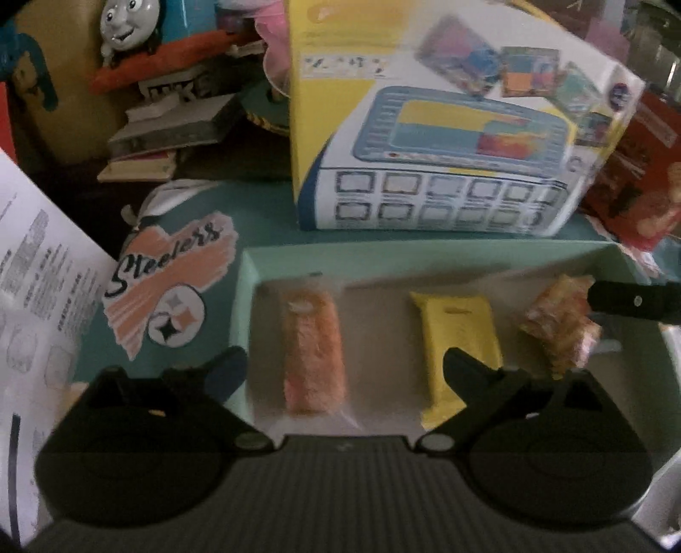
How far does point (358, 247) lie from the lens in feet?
0.78

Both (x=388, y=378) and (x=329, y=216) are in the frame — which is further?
(x=329, y=216)

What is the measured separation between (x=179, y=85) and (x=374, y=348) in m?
0.47

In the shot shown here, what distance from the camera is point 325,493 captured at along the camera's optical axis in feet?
0.15

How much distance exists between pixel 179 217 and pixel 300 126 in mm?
197

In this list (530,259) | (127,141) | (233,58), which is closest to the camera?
(530,259)

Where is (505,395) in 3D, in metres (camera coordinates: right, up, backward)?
(0.045, -0.034, -0.077)

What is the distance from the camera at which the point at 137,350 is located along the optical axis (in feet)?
0.74

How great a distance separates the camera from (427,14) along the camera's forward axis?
0.480ft

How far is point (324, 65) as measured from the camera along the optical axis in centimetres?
17.6

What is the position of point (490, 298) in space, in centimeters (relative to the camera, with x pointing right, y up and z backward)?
(13.4, -2.2, -26.7)

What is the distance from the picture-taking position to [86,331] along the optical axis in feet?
0.80

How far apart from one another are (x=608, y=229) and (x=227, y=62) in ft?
2.18

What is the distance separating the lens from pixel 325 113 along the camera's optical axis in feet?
0.69

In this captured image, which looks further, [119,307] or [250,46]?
[250,46]

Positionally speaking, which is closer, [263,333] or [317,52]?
[317,52]

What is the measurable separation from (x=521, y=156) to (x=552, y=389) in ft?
0.77

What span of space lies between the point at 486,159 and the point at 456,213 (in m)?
0.07

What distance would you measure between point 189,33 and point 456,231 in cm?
38.9

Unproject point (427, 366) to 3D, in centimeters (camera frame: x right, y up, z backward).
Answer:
(6.4, -7.1, -23.1)

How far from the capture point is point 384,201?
0.944 feet

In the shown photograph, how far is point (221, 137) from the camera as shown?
35.4 centimetres

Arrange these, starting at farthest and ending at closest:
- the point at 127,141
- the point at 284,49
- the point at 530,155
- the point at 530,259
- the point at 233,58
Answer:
1. the point at 233,58
2. the point at 127,141
3. the point at 284,49
4. the point at 530,259
5. the point at 530,155
